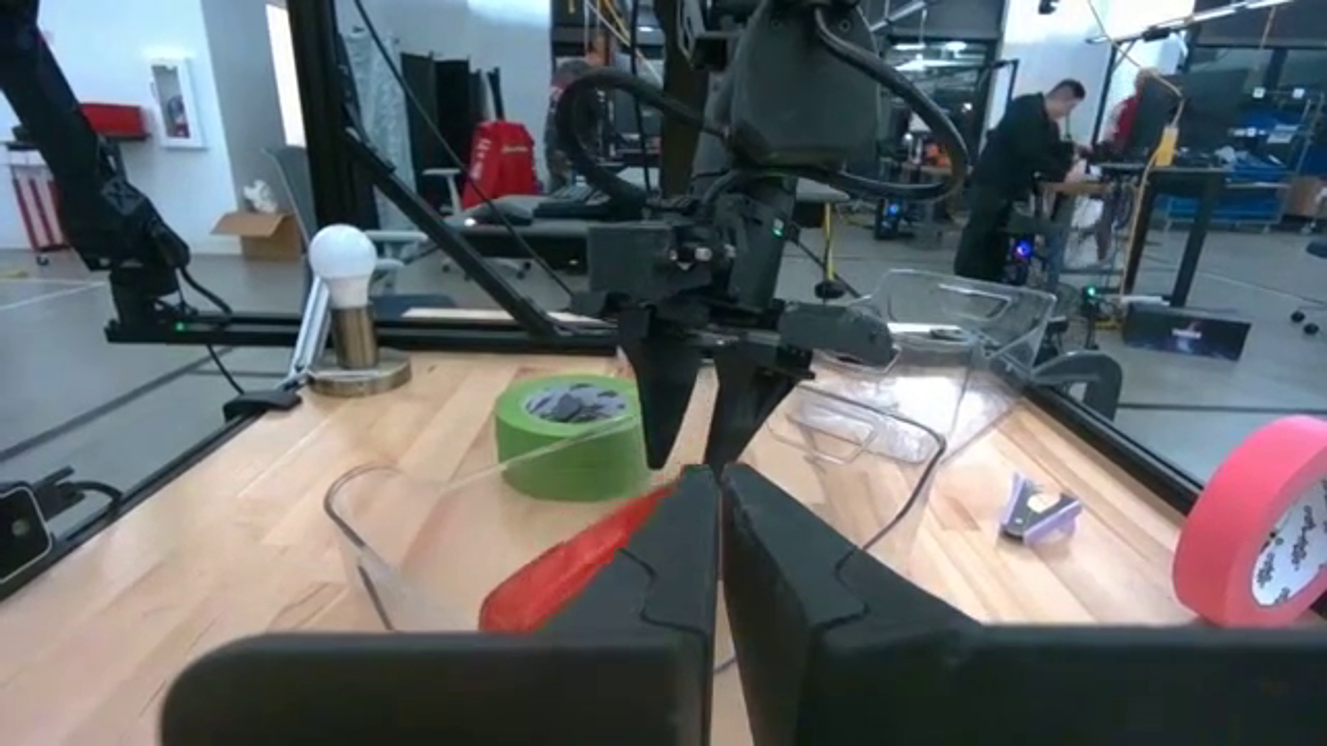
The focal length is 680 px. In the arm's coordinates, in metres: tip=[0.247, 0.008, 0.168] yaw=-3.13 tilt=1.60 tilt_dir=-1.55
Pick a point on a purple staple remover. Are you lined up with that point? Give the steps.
Purple staple remover: at (1029, 525)
Going straight down, the gripper lands: below the picture
Offset right in the picture ≈ 0.236 m
Offset up in the picture ≈ 0.283 m
Picture right, in the arm's axes = (cos(yaw), sin(yaw)) = (cos(-3.13), sin(-3.13)) = (-1.000, -0.012)
Picture up, in the arm's axes = (-sin(yaw), cos(yaw)) = (0.012, -1.000)
Move = offset right * picture right + offset up * picture up = 0.236 * (-1.000, -0.012) + 0.283 * (0.012, -1.000) = (-0.233, -0.286) m
Goal = tip + move = (0.247, 0.008) + (-0.233, -0.286) = (0.014, -0.278) m
Distance to move = sqrt((-0.233)^2 + (-0.286)^2) = 0.369 m
Lined up (within 0.02 m)? 0.369 >= 0.02, so no
